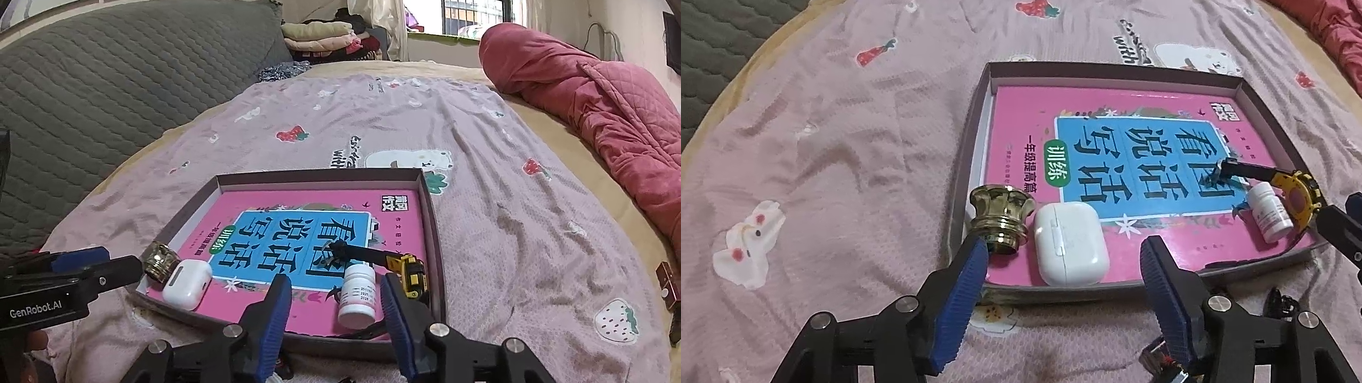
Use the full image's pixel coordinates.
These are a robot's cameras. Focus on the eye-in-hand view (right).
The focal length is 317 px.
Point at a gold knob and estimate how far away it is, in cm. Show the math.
Position in the image: (1000, 218)
Edges: (973, 218), (1025, 222)
Size in the image = √((1025 − 973)² + (222 − 218)²) = 52 px
Actual size ≈ 3.2 cm
Depth = focal length × actual size / size in the image = 317 × 3.2 / 52 = 19.5 cm
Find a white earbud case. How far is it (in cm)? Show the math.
Position in the image: (1069, 244)
Edges: (1035, 252), (1103, 237)
Size in the image = √((1103 − 1035)² + (252 − 237)²) = 70 px
Actual size ≈ 4.3 cm
Depth = focal length × actual size / size in the image = 317 × 4.3 / 70 = 19.5 cm
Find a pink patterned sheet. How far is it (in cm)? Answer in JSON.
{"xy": [866, 126], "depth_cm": 25.0}
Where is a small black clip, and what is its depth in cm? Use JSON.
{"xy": [1280, 302], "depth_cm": 17.7}
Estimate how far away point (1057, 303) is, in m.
0.184
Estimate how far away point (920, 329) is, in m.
0.066
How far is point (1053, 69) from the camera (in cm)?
31.4
